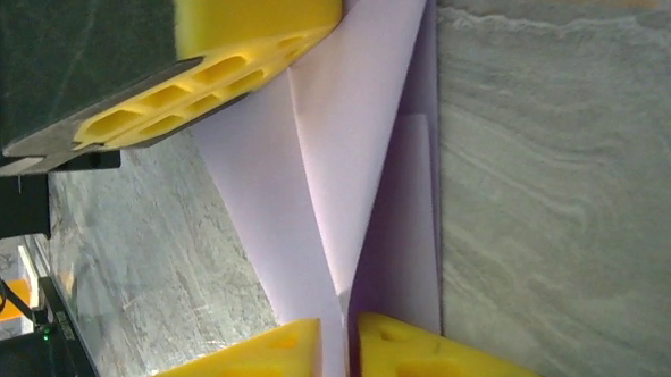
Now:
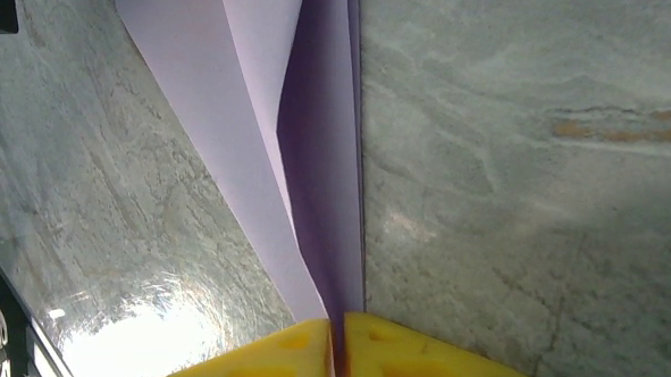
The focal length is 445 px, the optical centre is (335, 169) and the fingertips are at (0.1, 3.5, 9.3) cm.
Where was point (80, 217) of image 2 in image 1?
[163, 328]
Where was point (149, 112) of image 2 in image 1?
[235, 251]
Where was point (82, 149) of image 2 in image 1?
[169, 266]
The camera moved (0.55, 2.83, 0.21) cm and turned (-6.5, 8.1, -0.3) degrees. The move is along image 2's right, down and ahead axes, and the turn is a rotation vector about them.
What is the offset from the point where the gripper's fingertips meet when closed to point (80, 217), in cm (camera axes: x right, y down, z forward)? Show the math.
Same point in image 1: (163, 328)
Lens distortion: small
With the camera's turn undone = (163, 328) rotated by (6.5, -8.1, 0.3) degrees = (93, 281)
Parallax in y = 281 − 217 = 64 px
Pixels from centre = 281 − 169 = 112 px
Depth = (focal length × move down − pixels from centre × move ahead) / parallax = (445 × 2.83 − 112 × 0.21) / 64 = (1259.35 − 23.52) / 64 = 1235.83 / 64 = 19.3 cm
Right of the camera ≈ -11.2 cm
Down from the camera ≈ 2.1 cm
Offset = (right, down, depth) − fingertips = (-11.2, 2.1, 19.3) − (0.1, 3.5, 9.3) = (-11.3, -1.4, 10.0) cm
Would closing now pinch that exact spot? no
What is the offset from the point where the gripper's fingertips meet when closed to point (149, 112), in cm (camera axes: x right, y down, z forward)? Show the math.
Same point in image 1: (235, 251)
Lens distortion: small
With the camera's turn undone = (235, 251) rotated by (6.5, -8.1, 0.3) degrees = (168, 201)
Parallax in y = 201 − 112 = 89 px
Pixels from centre = 201 − 169 = 32 px
Depth = (focal length × move down − pixels from centre × move ahead) / parallax = (445 × 2.83 − 32 × 0.21) / 89 = (1259.35 − 6.72) / 89 = 1252.63 / 89 = 14.1 cm
Right of the camera = (x − centre x) × depth / focal length = (149 − 335) × 14.1 / 445 = -5.9 cm
Down from the camera = (y − centre y) × depth / focal length = (112 − 169) × 14.1 / 445 = -1.8 cm
Offset = (right, down, depth) − fingertips = (-5.9, -1.8, 14.1) − (0.1, 3.5, 9.3) = (-6.0, -5.3, 4.8) cm
Would closing now pinch that exact spot? no
